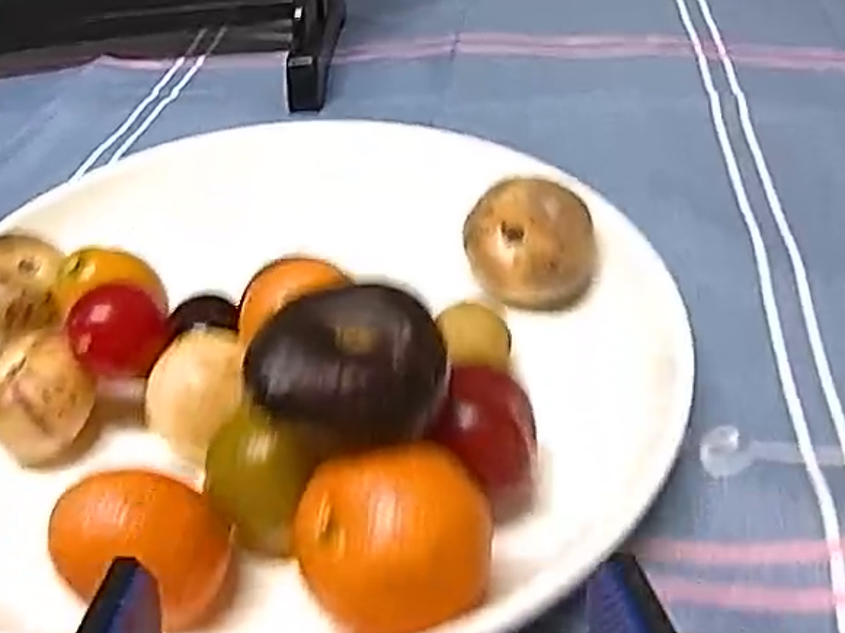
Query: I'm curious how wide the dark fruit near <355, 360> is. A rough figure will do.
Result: around 44mm
